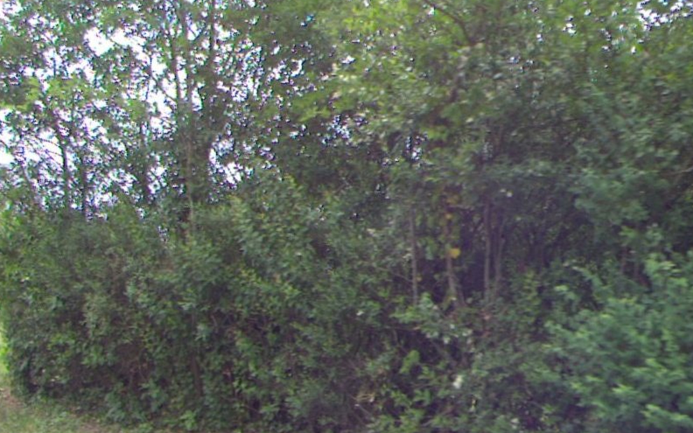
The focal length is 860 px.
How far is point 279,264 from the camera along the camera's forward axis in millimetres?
7315

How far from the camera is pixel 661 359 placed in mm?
4896

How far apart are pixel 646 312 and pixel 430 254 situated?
196cm

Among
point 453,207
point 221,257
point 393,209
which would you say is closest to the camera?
point 453,207

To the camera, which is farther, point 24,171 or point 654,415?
point 24,171

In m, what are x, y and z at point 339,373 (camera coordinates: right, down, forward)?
(-0.05, 1.21, 6.96)

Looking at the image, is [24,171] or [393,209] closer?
[393,209]

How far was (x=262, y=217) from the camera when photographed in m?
7.87

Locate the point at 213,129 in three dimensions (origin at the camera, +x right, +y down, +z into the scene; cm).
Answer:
(-126, -80, 910)

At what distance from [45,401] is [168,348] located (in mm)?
2132

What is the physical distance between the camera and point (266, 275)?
7.96 metres

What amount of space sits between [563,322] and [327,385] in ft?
7.50

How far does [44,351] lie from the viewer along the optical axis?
10.0m

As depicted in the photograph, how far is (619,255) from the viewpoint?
569 cm

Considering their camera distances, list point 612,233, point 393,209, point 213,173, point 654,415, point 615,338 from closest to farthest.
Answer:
1. point 654,415
2. point 615,338
3. point 612,233
4. point 393,209
5. point 213,173

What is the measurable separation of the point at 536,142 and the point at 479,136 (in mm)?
558

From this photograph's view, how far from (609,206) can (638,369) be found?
1.04 m

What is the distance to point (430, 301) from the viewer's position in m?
6.75

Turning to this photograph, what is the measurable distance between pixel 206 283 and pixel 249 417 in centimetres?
127

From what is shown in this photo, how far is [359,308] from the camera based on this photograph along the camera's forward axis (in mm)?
6703

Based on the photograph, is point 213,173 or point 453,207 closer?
point 453,207

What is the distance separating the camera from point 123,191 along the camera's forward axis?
31.8ft

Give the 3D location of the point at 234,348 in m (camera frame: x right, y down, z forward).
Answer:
(-1.03, 1.20, 8.33)
